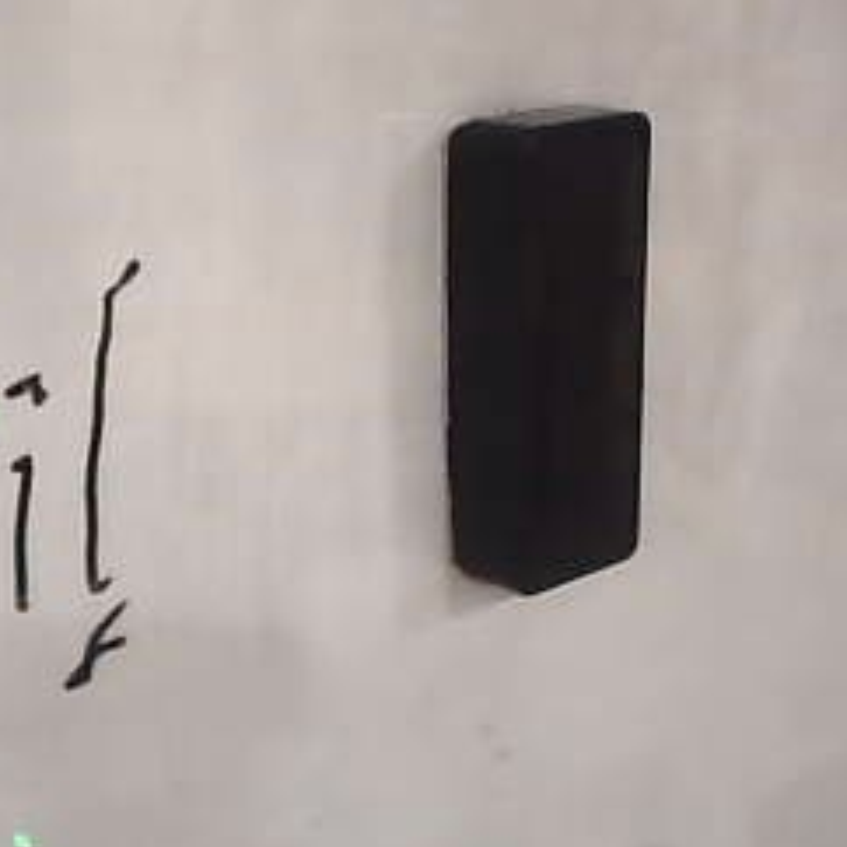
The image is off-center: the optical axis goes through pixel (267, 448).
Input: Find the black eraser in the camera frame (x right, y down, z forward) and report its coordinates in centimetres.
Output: 6.9, -6.6, 39.5
